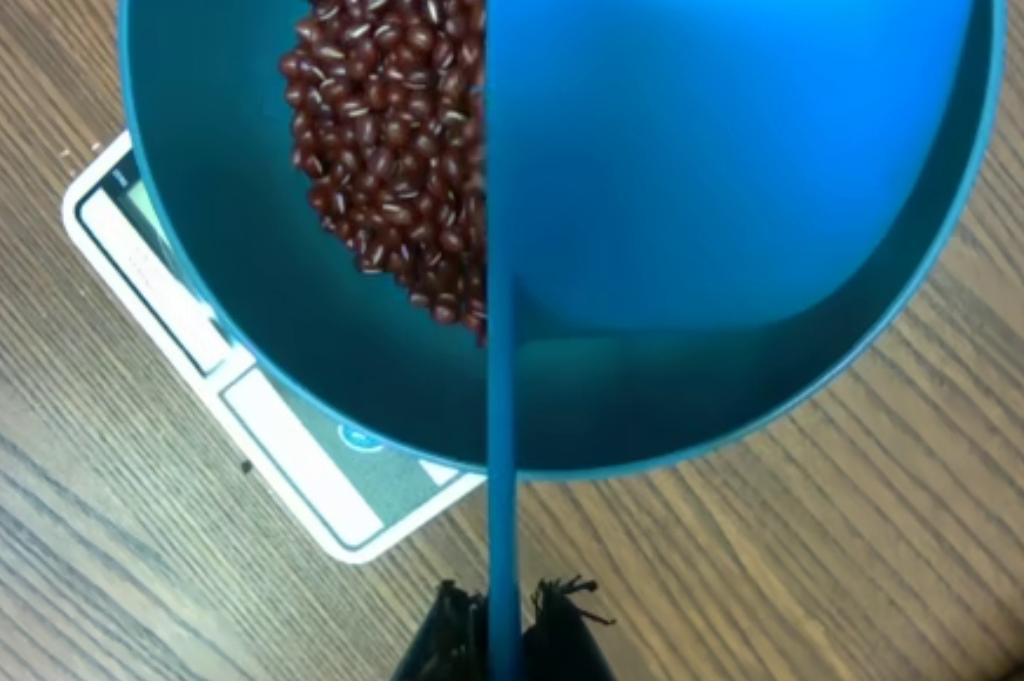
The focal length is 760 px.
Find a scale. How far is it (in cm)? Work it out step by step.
Location: (362, 494)
Endpoints: (69, 190), (418, 528)
Size in the image = sqrt((418 - 69)^2 + (528 - 190)^2) = 486 px
Real size ≈ 15.3 cm
Depth = focal length * real size / size in the image = 760 * 15.3 / 486 = 23.9 cm
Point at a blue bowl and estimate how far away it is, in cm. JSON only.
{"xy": [635, 402], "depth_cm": 17.5}
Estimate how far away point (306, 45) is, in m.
0.191
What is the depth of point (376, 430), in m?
0.152
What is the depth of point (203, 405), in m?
0.259
